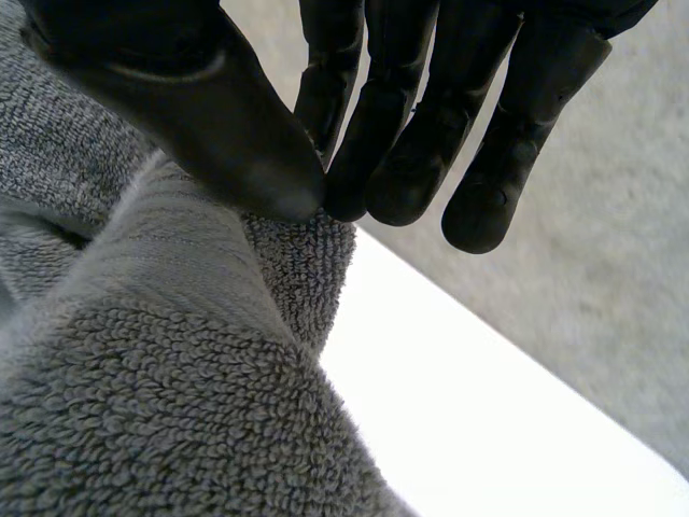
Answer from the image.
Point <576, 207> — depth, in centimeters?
That's 58.4 centimeters.
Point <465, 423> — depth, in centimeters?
That's 45.5 centimeters.
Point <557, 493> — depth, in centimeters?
That's 43.5 centimeters.
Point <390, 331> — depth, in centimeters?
That's 51.3 centimeters.
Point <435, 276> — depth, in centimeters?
That's 68.9 centimeters.
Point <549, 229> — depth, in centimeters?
That's 60.3 centimeters.
